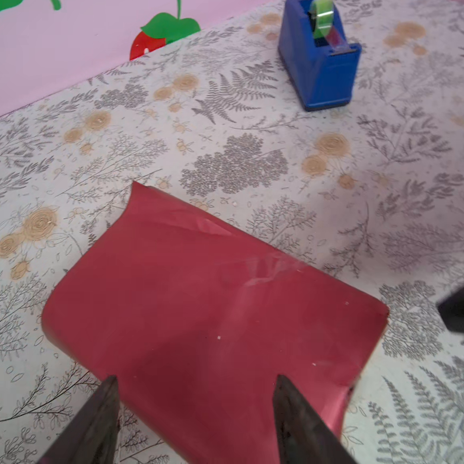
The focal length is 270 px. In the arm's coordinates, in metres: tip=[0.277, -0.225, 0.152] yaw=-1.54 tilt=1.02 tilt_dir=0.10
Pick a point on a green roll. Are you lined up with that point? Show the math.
Green roll: pixel (321, 8)
Spot straight below the gripper: (209, 399)
Offset right in the image ≈ 0.159 m
Offset up in the image ≈ 0.402 m
Image right, in the arm's axes = (cos(yaw), sin(yaw)) = (cos(-1.54), sin(-1.54)) = (0.031, -1.000)
Image up, in the arm's axes = (-sin(yaw), cos(yaw)) = (1.000, 0.031)
Move = offset right × image right + offset up × image up = 0.159 × (0.031, -1.000) + 0.402 × (1.000, 0.031) = (0.407, -0.147) m
New position = tip + move = (0.277, -0.225) + (0.407, -0.147) = (0.684, -0.372) m
Distance to move = √(0.407² + (-0.147)²) = 0.433 m
Lined up (within 0.02 m)? 0.433 ≥ 0.02, so no
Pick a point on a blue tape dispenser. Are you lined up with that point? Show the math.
Blue tape dispenser: pixel (319, 56)
Spot straight below the gripper: (209, 399)
Offset right in the image ≈ 0.144 m
Offset up in the image ≈ 0.336 m
Image right, in the arm's axes = (cos(yaw), sin(yaw)) = (cos(-1.54), sin(-1.54)) = (0.031, -1.000)
Image up, in the arm's axes = (-sin(yaw), cos(yaw)) = (1.000, 0.031)
Move = offset right × image right + offset up × image up = 0.144 × (0.031, -1.000) + 0.336 × (1.000, 0.031) = (0.340, -0.134) m
New position = tip + move = (0.277, -0.225) + (0.340, -0.134) = (0.617, -0.359) m
Distance to move = √(0.340² + (-0.134)²) = 0.365 m
Lined up (within 0.02 m)? 0.365 ≥ 0.02, so no
